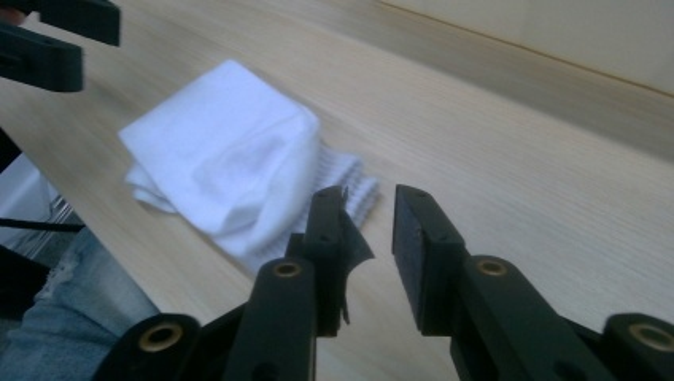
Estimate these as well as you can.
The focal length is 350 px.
Q: Checking: how far is the spot at pixel column 177, row 32 from my camera right now?
A) 25.7 centimeters
B) 12.0 centimeters
C) 37.7 centimeters
D) 17.5 centimeters
A: A) 25.7 centimeters
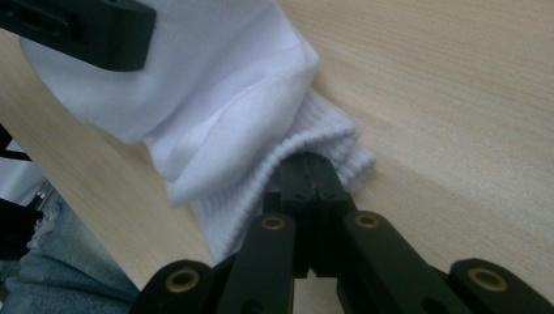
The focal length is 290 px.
Q: Checking: how far is the spot at pixel column 455, row 131 from my camera right now?
A) 10.5 centimeters
B) 16.1 centimeters
A: A) 10.5 centimeters
